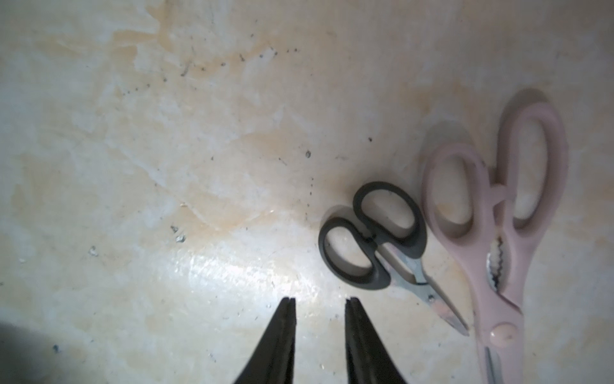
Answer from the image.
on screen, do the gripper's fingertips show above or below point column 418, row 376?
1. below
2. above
2
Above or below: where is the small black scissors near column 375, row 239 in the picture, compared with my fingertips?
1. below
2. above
2
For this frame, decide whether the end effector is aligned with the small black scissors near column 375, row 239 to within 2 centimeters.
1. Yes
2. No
2
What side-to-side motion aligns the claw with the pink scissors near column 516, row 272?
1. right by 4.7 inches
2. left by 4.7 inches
1
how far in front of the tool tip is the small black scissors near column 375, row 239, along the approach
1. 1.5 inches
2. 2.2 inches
1
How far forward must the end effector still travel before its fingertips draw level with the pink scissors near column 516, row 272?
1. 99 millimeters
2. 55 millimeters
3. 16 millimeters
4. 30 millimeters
4
